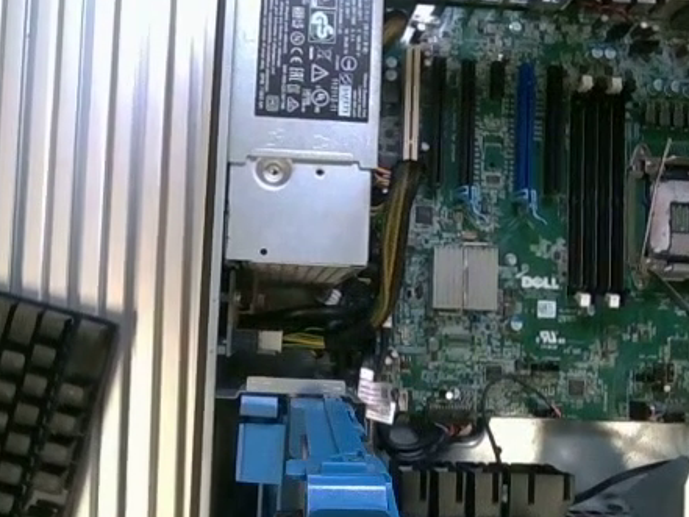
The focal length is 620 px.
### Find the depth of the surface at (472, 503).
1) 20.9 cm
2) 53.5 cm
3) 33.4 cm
3

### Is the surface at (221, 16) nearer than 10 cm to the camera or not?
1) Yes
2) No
2

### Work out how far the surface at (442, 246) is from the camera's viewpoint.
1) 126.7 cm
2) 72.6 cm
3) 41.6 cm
3

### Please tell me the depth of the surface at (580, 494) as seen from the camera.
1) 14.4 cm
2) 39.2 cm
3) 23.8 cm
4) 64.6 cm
2

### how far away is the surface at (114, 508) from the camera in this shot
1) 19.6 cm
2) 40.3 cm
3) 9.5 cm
2

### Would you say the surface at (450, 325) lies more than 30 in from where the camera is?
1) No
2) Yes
1

